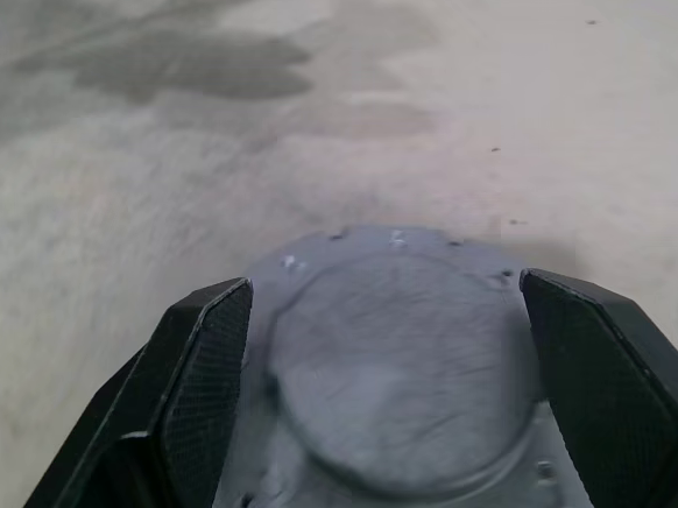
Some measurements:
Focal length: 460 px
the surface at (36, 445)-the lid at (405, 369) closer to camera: the lid at (405, 369)
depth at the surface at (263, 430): 0.091 m
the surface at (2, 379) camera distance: 0.133 m
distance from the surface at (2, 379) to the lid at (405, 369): 0.118 m
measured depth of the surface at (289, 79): 0.214 m
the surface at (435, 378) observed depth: 0.093 m
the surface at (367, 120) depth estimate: 0.193 m
